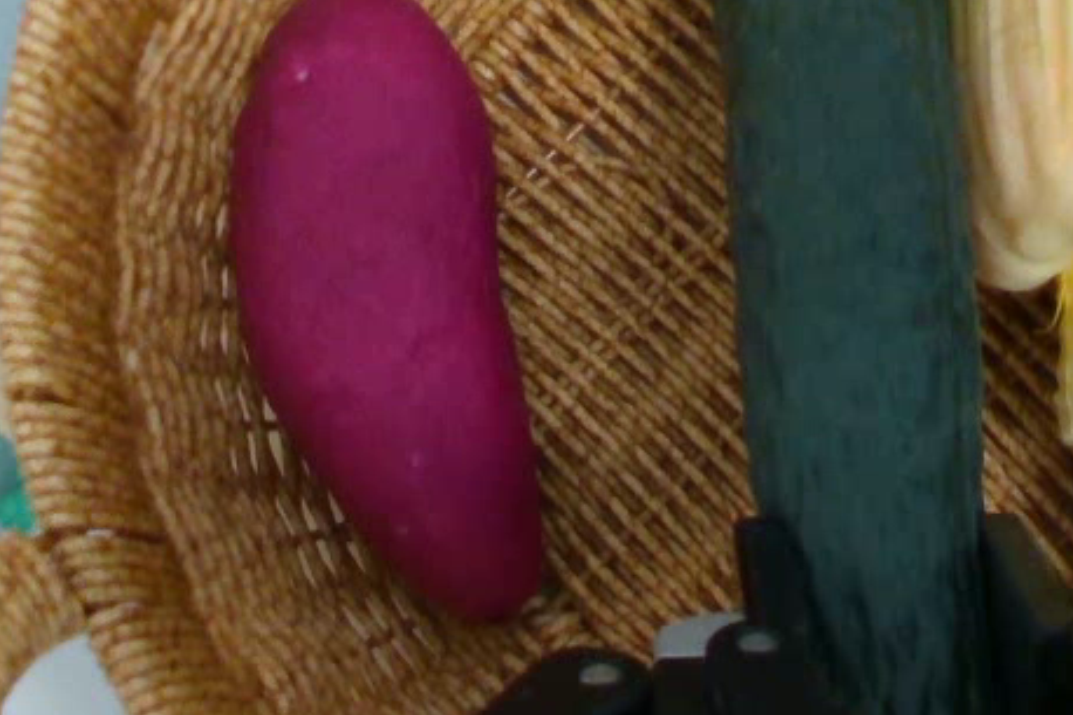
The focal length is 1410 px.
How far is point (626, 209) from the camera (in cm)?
28.3
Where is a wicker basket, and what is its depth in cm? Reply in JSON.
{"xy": [286, 683], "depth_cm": 23.4}
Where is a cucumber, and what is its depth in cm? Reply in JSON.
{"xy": [858, 343], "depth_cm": 18.8}
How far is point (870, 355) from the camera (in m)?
0.19
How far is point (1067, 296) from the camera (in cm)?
24.1
